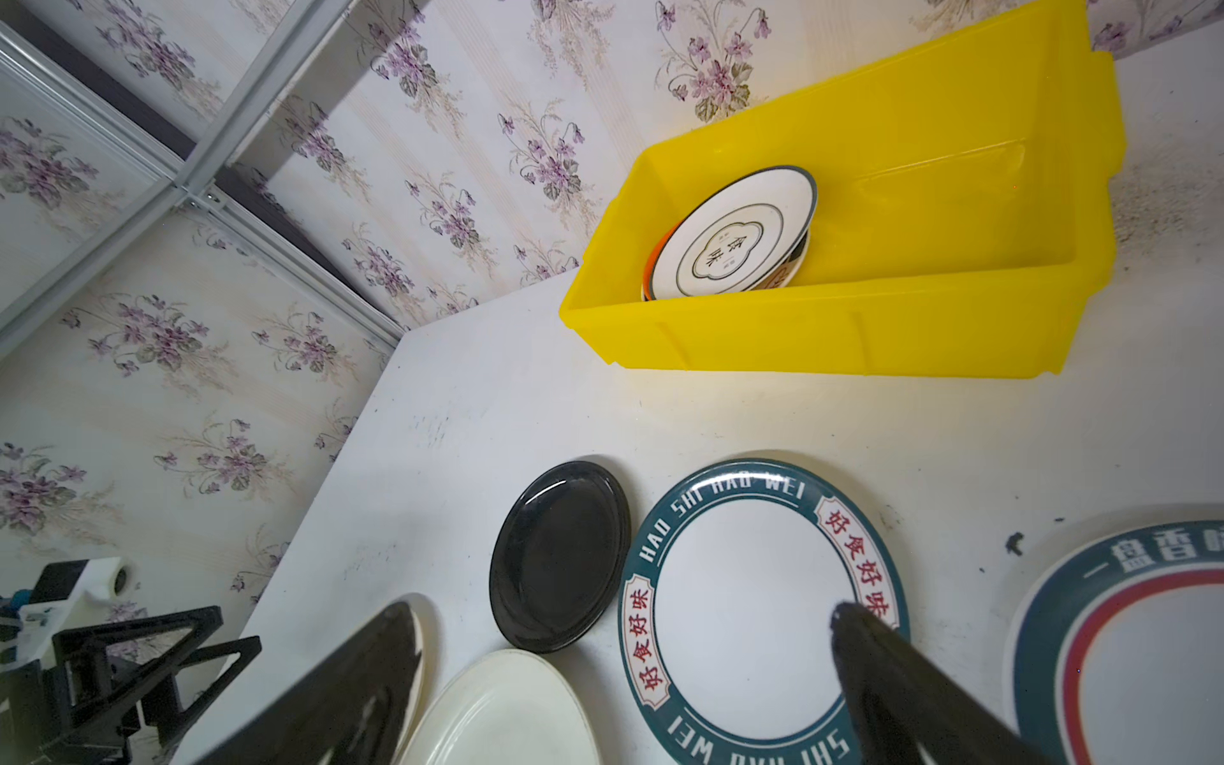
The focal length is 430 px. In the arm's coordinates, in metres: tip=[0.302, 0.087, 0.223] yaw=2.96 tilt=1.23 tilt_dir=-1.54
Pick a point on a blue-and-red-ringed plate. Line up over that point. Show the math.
Blue-and-red-ringed plate: pixel (1126, 636)
Where the gripper would land: (821, 707)
Error right in the picture: about 0.138 m
Error up in the picture: about 0.016 m
Picture right, in the arm's axes = (cos(yaw), sin(yaw)) = (cos(2.96), sin(2.96)) = (-0.984, 0.181)
Picture up, in the arm's axes = (-sin(yaw), cos(yaw)) = (-0.181, -0.984)
Move = error right * picture right + error up * picture up = 0.138 * (-0.984, 0.181) + 0.016 * (-0.181, -0.984) = (-0.139, 0.009) m
Target = tip + move = (0.302, 0.087) + (-0.139, 0.009) = (0.163, 0.096) m
Distance to move = sqrt((-0.139)^2 + 0.009^2) = 0.139 m
Lined up to begin with (within 0.02 m)? 0.139 >= 0.02, so no
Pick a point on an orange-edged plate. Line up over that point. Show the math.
Orange-edged plate: pixel (656, 262)
Where the gripper would land: (821, 707)
Error right in the picture: about -0.055 m
Error up in the picture: about 0.385 m
Picture right, in the arm's axes = (cos(yaw), sin(yaw)) = (cos(2.96), sin(2.96)) = (-0.984, 0.181)
Picture up, in the arm's axes = (-sin(yaw), cos(yaw)) = (-0.181, -0.984)
Move = error right * picture right + error up * picture up = -0.055 * (-0.984, 0.181) + 0.385 * (-0.181, -0.984) = (-0.016, -0.389) m
Target = tip + move = (0.302, 0.087) + (-0.016, -0.389) = (0.286, -0.302) m
Distance to move = sqrt((-0.016)^2 + (-0.389)^2) = 0.389 m
Lined up to begin with (within 0.02 m)? 0.389 >= 0.02, so no
